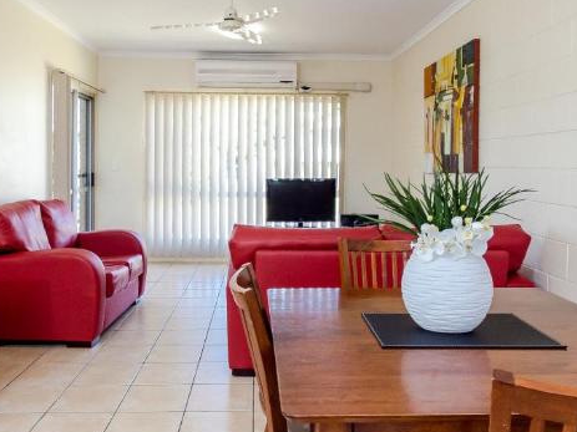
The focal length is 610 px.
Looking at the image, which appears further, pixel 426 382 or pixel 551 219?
pixel 551 219

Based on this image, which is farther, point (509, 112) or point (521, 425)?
point (509, 112)

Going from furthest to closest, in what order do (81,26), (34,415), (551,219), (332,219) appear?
1. (332,219)
2. (81,26)
3. (551,219)
4. (34,415)

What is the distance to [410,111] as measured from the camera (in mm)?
6364

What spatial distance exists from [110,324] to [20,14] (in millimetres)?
2518

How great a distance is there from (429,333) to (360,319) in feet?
0.75

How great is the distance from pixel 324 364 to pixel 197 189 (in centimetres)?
588

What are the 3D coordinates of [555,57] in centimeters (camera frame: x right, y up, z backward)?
(146, 88, -336)

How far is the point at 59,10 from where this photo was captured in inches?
199

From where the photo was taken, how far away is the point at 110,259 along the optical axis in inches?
193

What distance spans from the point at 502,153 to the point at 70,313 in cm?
301

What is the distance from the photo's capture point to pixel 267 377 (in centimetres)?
150

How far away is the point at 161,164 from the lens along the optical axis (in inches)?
280

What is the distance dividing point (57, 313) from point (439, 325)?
9.58ft

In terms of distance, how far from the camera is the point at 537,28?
11.6 feet

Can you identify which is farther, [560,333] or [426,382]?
[560,333]

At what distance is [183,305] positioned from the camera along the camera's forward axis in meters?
5.17

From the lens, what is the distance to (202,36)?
19.9 ft

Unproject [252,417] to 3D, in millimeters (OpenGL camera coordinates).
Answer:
(-178, -945, -2933)

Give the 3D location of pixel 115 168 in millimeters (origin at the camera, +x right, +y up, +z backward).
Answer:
(-2052, 571, -7039)

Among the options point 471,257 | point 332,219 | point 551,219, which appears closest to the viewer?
point 471,257

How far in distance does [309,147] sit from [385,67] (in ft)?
4.33

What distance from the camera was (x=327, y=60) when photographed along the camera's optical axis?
7168 millimetres
